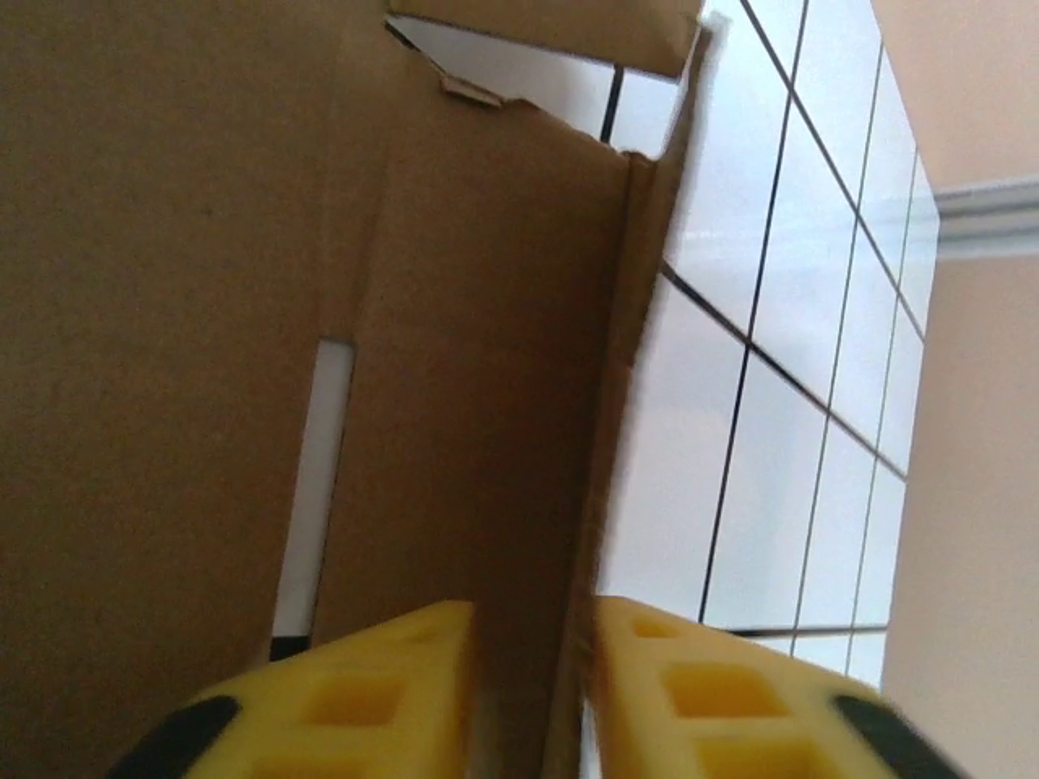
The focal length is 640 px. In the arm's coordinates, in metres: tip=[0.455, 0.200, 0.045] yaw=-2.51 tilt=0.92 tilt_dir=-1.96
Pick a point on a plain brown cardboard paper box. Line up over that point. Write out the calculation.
Plain brown cardboard paper box: pixel (244, 182)
Going straight down, the gripper lands at: (407, 589)
Offset right in the image ≈ -0.028 m
Offset up in the image ≈ 0.065 m
Image right, in the arm's axes = (cos(yaw), sin(yaw)) = (cos(-2.51), sin(-2.51)) = (-0.807, -0.590)
Image up, in the arm's axes = (-sin(yaw), cos(yaw)) = (0.590, -0.807)
Move = offset right × image right + offset up × image up = -0.028 × (-0.807, -0.590) + 0.065 × (0.590, -0.807) = (0.061, -0.036) m
Goal = tip + move = (0.455, 0.200) + (0.061, -0.036) = (0.516, 0.164) m
Distance to move = √(0.061² + (-0.036)²) = 0.071 m
Lined up before the move (within 0.02 m)? 0.071 ≥ 0.02, so no
